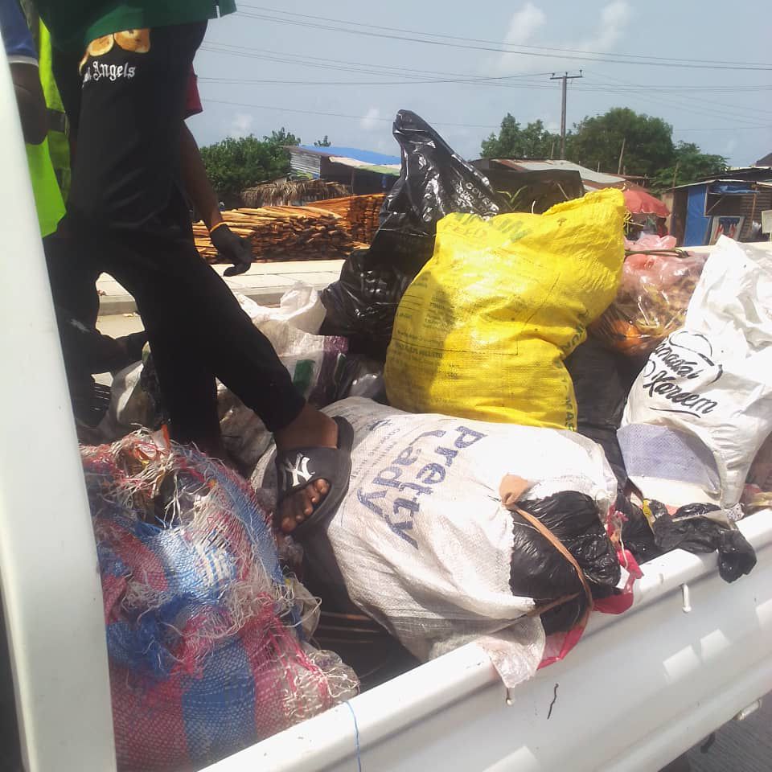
The spot at pixel (41, 345) is how far from the camera in metres? Return JSON. Answer: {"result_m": 1.66}
closer one? the yellow woven sack at (506, 312) / the produce in transparent bag at (649, 300)
Return JSON. Answer: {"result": "yellow woven sack"}
Which is nearest the camera out of the white plastic sack at (442, 523) and the black plastic bag at (404, 236)? Return JSON. Answer: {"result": "white plastic sack"}
camera to the black flip flop sandal at (313, 470) distance pls
Measure in metres. Return JSON. Answer: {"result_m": 2.36}
Distance of the spot at pixel (70, 77) from the lens in metres? Return JSON. Answer: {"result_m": 2.36}
